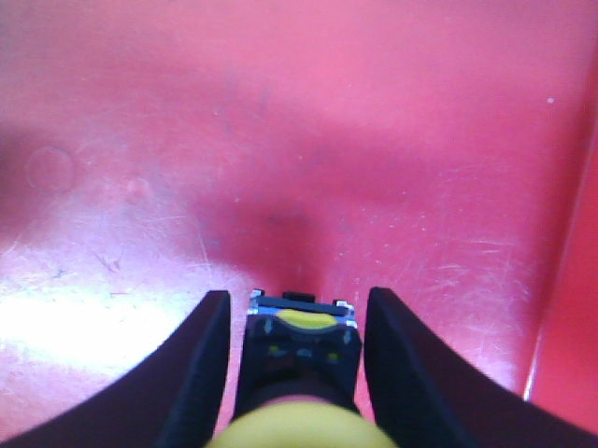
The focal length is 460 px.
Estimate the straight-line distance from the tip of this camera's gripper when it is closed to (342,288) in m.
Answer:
0.045

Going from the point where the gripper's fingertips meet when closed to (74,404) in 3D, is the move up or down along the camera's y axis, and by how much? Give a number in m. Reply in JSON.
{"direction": "down", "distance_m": 0.039}

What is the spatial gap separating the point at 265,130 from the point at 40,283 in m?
0.094

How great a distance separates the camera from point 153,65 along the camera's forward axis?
0.156 meters

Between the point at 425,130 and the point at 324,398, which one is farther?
the point at 425,130

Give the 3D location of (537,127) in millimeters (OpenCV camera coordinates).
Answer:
(82, -28, 160)

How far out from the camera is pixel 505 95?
15.9cm

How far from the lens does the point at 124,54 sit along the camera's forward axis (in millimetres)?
156

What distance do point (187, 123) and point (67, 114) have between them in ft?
0.131

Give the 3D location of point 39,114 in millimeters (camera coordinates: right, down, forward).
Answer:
(-87, -32, 157)

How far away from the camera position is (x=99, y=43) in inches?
6.13

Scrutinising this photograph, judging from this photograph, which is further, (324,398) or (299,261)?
(299,261)

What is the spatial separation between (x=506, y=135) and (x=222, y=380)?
122mm

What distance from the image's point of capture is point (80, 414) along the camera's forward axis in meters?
0.066

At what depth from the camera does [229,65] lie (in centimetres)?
15.7

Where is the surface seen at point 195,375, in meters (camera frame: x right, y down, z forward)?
(-0.018, 0.029, 0.080)

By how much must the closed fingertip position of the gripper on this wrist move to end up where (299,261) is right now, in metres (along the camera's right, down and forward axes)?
(0.000, -0.011, 0.041)

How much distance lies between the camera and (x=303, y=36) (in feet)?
0.514

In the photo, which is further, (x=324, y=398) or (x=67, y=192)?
(x=67, y=192)

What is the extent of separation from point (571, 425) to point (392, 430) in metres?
0.025

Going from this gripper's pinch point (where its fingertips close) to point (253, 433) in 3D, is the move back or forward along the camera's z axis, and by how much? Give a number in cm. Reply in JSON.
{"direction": "back", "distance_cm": 4.2}

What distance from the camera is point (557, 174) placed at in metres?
0.160

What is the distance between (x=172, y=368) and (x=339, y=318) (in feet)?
0.156

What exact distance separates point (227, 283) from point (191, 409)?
9.5 centimetres

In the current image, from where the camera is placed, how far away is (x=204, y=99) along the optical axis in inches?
6.20
